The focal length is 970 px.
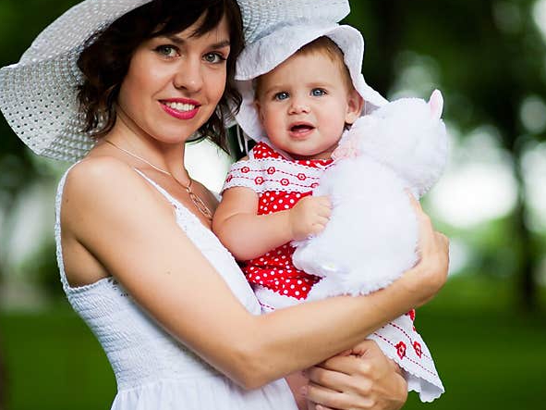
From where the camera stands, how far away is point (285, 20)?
280 cm

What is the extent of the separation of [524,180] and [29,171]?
37.6 ft

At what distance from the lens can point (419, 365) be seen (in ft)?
8.88

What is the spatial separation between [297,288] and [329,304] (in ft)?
1.01

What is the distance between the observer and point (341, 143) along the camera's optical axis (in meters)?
2.66

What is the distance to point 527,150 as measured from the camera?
22.7 m

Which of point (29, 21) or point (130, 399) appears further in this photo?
point (29, 21)

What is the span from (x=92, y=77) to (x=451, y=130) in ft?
76.0

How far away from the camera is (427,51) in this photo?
20835mm

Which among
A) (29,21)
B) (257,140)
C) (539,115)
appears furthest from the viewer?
(539,115)

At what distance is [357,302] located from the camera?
235 cm

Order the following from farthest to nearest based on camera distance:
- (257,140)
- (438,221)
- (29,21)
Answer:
(438,221), (29,21), (257,140)

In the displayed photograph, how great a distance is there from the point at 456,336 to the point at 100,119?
15.1 meters

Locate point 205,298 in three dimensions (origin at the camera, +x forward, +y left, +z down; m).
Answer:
(2.30, 0.16, 0.22)

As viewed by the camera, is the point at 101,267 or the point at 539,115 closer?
the point at 101,267

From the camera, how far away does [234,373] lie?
2.32 metres

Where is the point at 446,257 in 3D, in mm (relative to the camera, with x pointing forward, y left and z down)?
(2500, -450, 136)

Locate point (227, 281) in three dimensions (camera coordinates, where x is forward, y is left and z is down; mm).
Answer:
(2497, 117, 198)

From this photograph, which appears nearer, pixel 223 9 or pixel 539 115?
pixel 223 9

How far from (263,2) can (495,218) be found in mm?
45811

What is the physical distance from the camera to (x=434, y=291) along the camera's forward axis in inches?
97.6

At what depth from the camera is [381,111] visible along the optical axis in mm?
2637

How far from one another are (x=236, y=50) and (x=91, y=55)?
0.44 m
